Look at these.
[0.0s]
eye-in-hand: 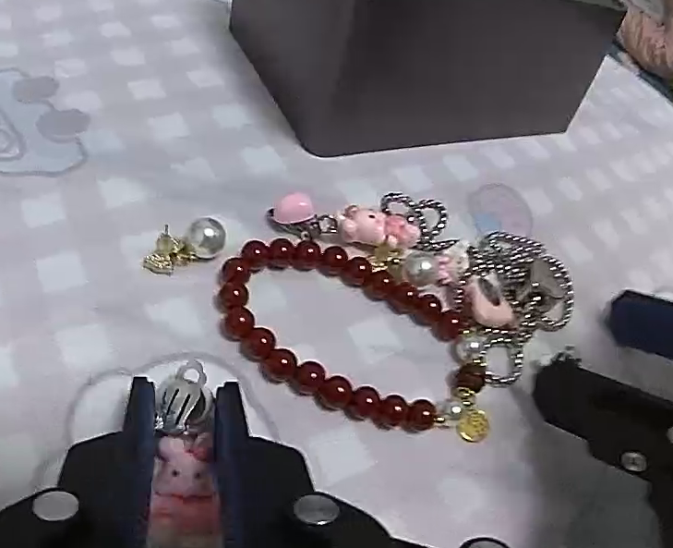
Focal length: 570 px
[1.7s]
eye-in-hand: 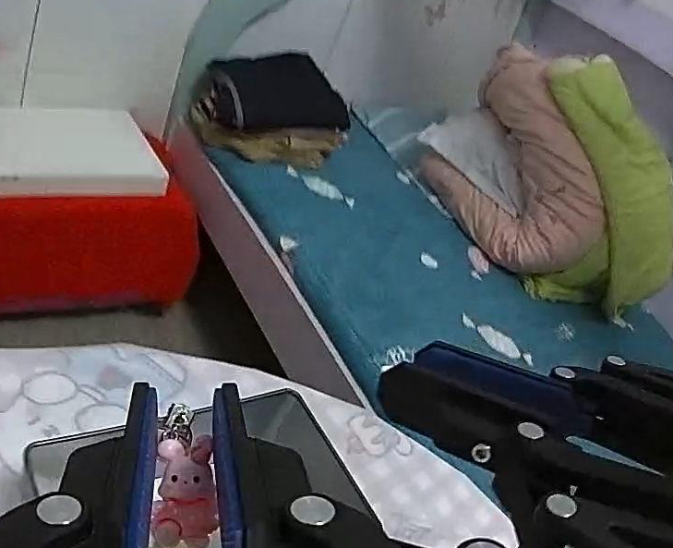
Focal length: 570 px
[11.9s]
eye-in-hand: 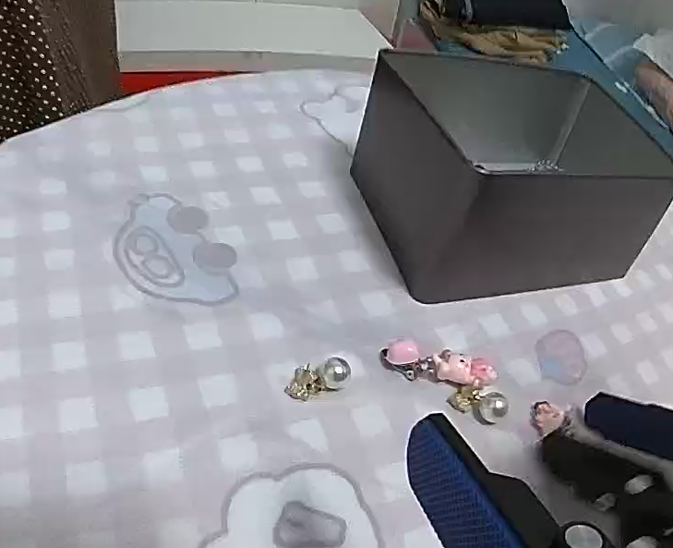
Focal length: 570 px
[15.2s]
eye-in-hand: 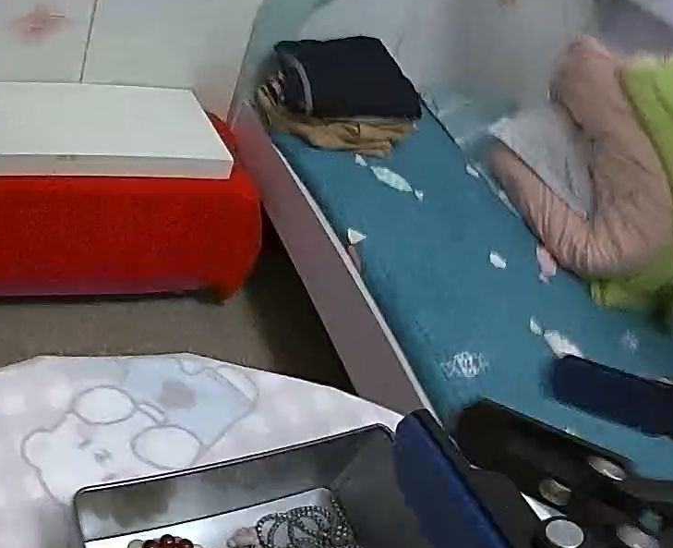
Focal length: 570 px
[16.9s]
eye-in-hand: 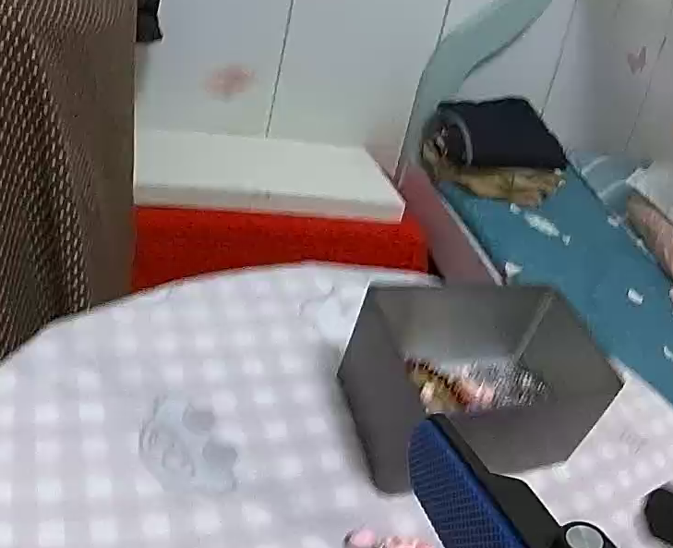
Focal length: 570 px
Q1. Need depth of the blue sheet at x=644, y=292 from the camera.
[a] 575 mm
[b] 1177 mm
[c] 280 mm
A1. b

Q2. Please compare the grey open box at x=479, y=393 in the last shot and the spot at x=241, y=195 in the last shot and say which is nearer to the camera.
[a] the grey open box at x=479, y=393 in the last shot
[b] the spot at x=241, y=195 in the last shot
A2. a

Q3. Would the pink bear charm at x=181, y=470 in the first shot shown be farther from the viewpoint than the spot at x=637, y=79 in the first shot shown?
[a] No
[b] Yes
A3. a

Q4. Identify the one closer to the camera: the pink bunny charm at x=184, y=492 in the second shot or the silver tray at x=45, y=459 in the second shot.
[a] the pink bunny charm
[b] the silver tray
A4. a

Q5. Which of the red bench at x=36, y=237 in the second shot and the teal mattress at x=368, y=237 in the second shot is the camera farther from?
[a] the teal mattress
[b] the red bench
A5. a

